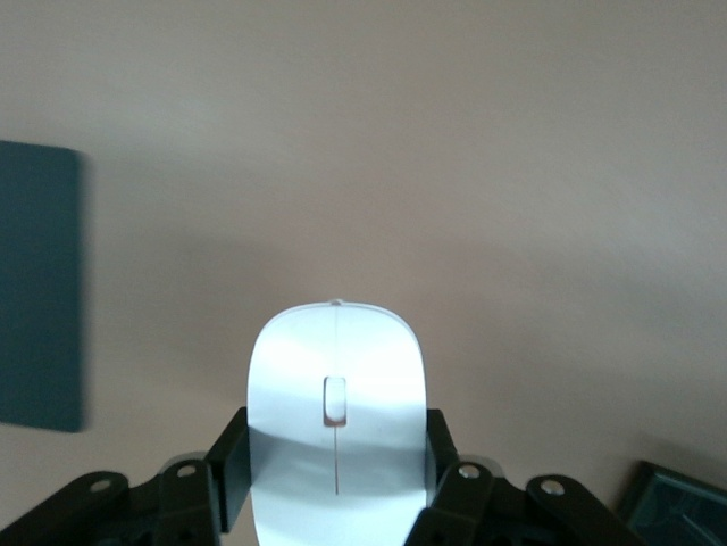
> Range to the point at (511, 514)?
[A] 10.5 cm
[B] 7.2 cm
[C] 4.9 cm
[A] 10.5 cm
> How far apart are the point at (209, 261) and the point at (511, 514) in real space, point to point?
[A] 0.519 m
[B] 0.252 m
[B] 0.252 m
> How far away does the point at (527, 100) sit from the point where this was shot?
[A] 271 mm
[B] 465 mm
[A] 271 mm
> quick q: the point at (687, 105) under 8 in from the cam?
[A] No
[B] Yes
[A] No
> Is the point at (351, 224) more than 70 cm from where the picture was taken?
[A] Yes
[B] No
[B] No
